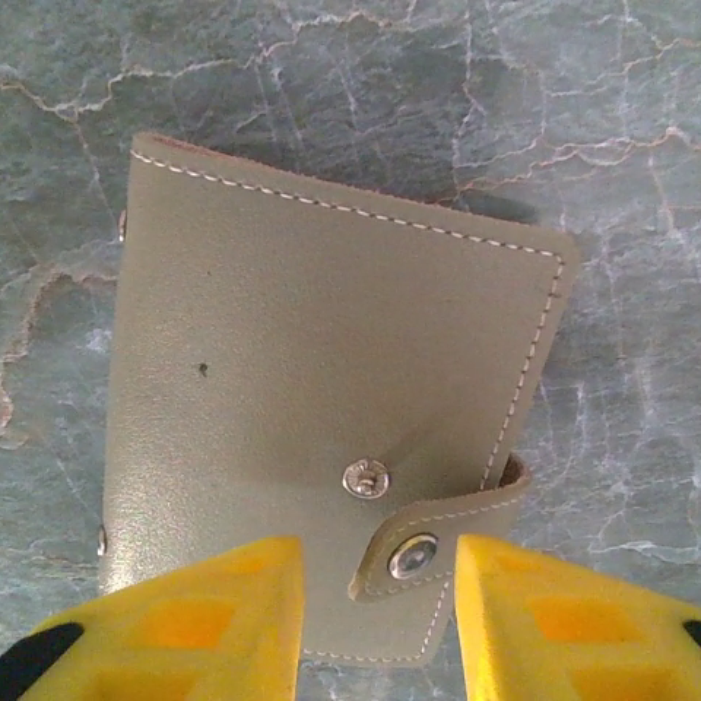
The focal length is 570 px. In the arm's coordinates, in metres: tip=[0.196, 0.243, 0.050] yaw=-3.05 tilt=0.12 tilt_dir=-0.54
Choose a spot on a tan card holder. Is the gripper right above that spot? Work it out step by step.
Tan card holder: pixel (330, 351)
Going straight down, the gripper lands at: (383, 522)
Offset right in the image ≈ -0.010 m
Offset up in the image ≈ 0.029 m
Image right, in the arm's axes = (cos(yaw), sin(yaw)) = (cos(-3.05), sin(-3.05)) = (-0.996, -0.091)
Image up, in the arm's axes = (-sin(yaw), cos(yaw)) = (0.091, -0.996)
Move = offset right · image right + offset up · image up = -0.010 · (-0.996, -0.091) + 0.029 · (0.091, -0.996) = (0.013, -0.028) m
Goal = tip + move = (0.196, 0.243) + (0.013, -0.028) = (0.209, 0.215) m
Length of the move = √(0.013² + (-0.028)²) = 0.031 m
Lined up (within 0.02 m)? 0.031 ≥ 0.02, so no
